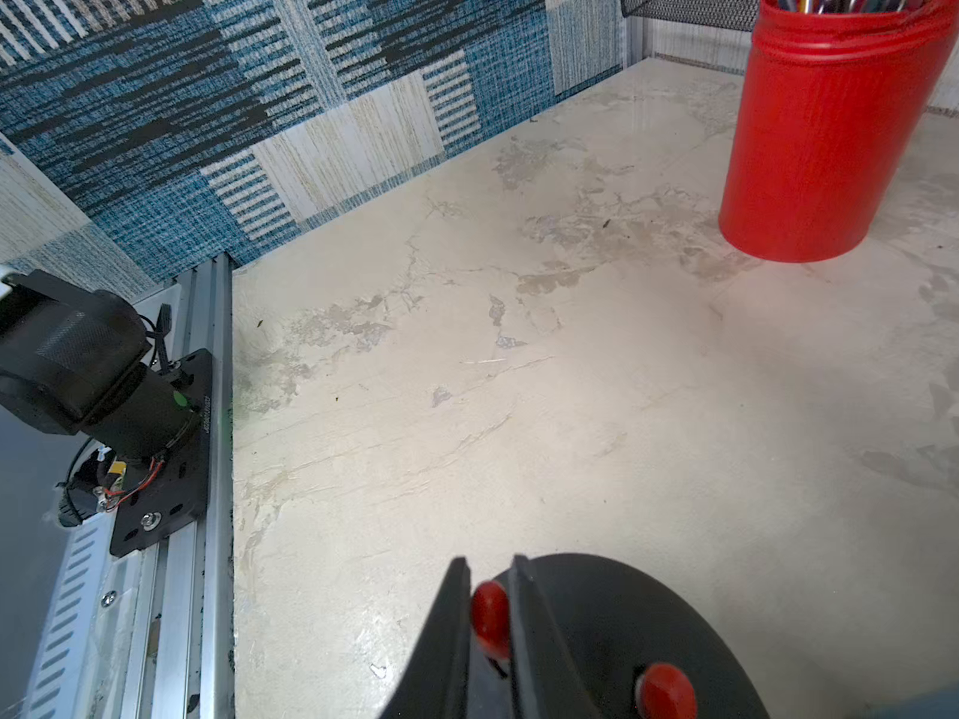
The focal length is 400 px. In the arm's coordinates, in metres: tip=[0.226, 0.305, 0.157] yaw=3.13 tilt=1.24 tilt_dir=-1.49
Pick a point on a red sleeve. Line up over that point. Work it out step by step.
Red sleeve: pixel (491, 613)
Where the gripper would land: (493, 586)
Gap right in the picture ≈ 0.002 m
Gap up in the picture ≈ -0.007 m
Picture right, in the arm's axes = (cos(yaw), sin(yaw)) = (cos(3.13), sin(3.13)) = (-1.000, 0.012)
Picture up, in the arm's axes = (-sin(yaw), cos(yaw)) = (-0.012, -1.000)
Move = gap right × picture right + gap up × picture up = 0.002 × (-1.000, 0.012) + (-0.007) × (-0.012, -1.000) = (-0.002, 0.007) m
Target = tip + move = (0.226, 0.305) + (-0.002, 0.007) = (0.224, 0.312) m
Distance to move = √((-0.002)² + 0.007²) = 0.007 m
Lined up already (within 0.02 m)? 0.007 < 0.02, so yes
